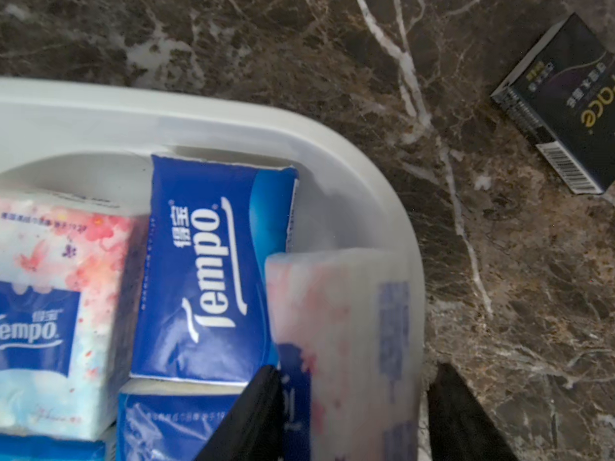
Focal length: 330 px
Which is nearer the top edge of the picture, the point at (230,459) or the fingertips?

the fingertips

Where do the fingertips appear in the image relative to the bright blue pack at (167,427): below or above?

above

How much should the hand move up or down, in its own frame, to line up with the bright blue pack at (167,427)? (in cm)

3.3 centimetres down

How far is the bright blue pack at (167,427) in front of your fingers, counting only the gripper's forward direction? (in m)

0.005 metres

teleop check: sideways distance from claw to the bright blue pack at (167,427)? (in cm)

6.5 centimetres to the left

